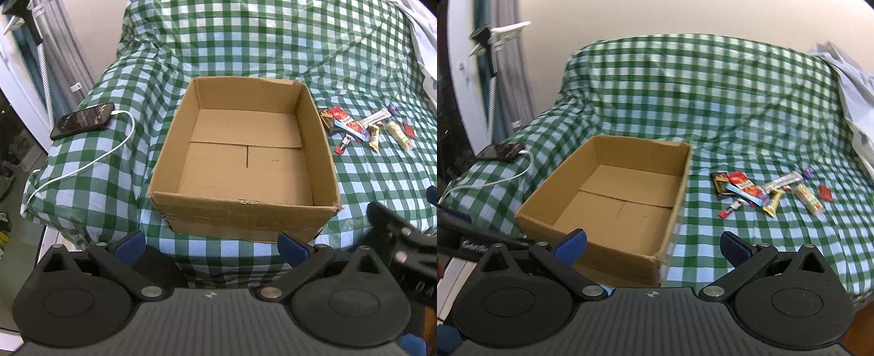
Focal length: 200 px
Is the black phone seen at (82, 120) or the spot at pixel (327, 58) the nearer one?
black phone seen at (82, 120)
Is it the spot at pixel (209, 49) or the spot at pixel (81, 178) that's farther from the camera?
spot at pixel (209, 49)
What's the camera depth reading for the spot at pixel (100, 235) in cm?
30
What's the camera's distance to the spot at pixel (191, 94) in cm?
45
